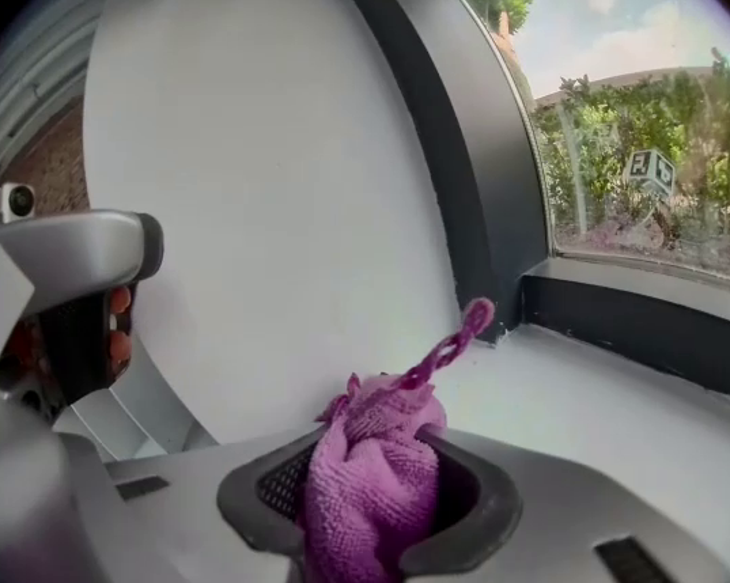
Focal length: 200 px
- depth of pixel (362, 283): 153 mm
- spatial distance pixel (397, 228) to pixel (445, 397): 136 mm
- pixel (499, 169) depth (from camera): 135 mm
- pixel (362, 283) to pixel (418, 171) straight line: 103 mm
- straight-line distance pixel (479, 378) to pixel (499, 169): 167 mm
